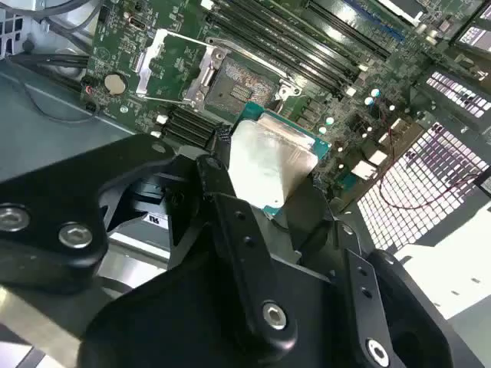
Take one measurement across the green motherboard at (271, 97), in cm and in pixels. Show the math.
Physical size ≈ 33.0 cm
Edges: (83, 97), (410, 97)
Size in the image = 410 - 83 = 327 px
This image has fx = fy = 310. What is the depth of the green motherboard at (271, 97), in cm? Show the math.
Depth = focal length · physical size / size in the image = 310 · 33.0 / 327 = 31.3 cm
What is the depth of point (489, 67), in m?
0.210
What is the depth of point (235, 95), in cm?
30.3
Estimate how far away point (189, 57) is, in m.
0.285
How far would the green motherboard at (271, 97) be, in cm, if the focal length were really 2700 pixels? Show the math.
Depth = focal length · physical size / size in the image = 2700 · 33.0 / 327 = 272.5 cm
